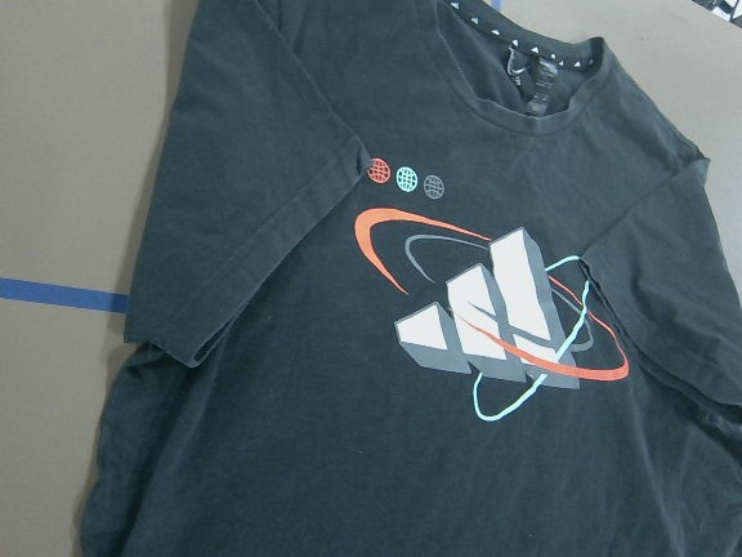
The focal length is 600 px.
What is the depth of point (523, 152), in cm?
47.1
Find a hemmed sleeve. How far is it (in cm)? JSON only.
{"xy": [259, 156], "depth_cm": 36.9}
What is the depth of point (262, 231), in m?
0.355
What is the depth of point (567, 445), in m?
0.436
